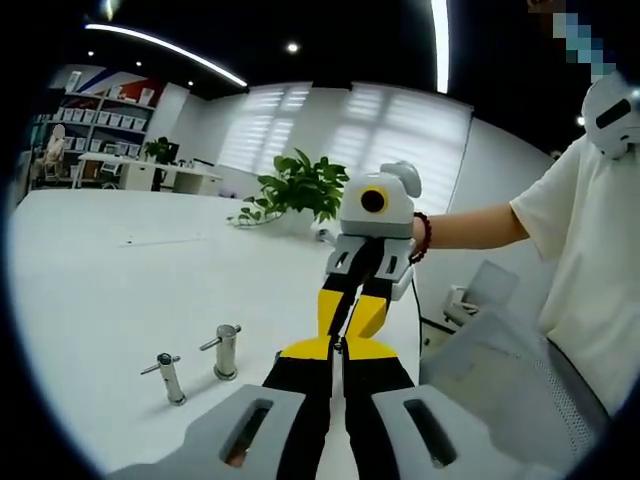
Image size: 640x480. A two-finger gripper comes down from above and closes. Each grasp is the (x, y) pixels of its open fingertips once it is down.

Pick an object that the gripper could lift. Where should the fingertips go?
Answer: [[207, 335], [238, 374]]

